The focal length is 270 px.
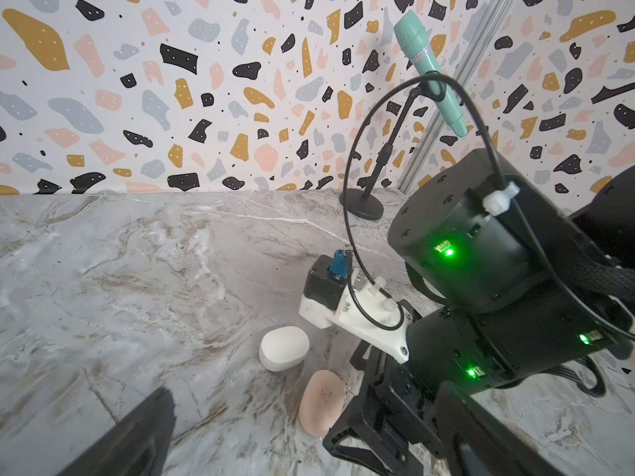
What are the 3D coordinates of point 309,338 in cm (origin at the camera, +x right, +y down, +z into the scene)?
(-1.2, 12.5, 34.9)

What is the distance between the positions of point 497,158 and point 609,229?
0.079 meters

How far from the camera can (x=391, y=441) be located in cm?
17.4

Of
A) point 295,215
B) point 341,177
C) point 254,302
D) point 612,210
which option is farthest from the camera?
point 341,177

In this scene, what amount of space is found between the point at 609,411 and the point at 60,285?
79.8cm

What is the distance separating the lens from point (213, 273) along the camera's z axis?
0.376 metres

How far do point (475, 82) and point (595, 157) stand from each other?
0.313 m

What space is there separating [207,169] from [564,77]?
30.36 inches

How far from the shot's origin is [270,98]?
51.9 centimetres

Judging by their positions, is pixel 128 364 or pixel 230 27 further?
pixel 230 27

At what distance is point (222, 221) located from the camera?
468 mm

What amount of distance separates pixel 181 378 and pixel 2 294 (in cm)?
21.1

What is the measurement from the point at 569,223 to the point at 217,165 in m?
0.537

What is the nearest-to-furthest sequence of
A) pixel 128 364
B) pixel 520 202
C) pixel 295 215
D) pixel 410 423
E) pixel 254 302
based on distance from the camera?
pixel 520 202 → pixel 410 423 → pixel 128 364 → pixel 254 302 → pixel 295 215

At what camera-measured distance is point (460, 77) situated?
73.5cm

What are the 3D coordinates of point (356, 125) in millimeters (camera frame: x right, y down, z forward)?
(95, -255, 674)

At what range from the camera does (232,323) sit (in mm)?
327

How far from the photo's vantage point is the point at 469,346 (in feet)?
0.567

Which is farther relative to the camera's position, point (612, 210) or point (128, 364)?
point (128, 364)

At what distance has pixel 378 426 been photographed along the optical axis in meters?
0.173

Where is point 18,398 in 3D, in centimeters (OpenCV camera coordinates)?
(-25.7, 12.8, 20.7)

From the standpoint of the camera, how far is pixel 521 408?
0.377 metres
